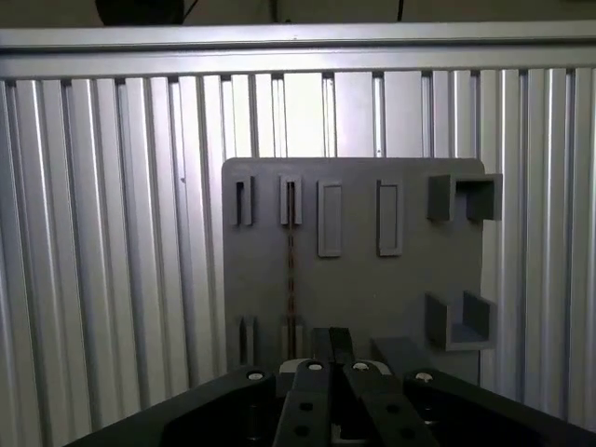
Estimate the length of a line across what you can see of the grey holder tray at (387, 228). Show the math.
True size ≈ 20.4 cm
Opposite edges: (225, 258), (480, 271)
Size in pixels = √((480 − 225)² + (271 − 258)²) = 255 px
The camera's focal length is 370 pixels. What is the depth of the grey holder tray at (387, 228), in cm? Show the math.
Distance from the camera = focal length × true size / size in pixels = 370 × 20.4 / 255 = 29.6 cm
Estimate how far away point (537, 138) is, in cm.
29.6
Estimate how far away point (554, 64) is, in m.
0.292
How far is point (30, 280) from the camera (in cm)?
28.6
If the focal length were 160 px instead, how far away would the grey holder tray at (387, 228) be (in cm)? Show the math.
Distance from the camera = focal length × true size / size in pixels = 160 × 20.4 / 255 = 12.8 cm
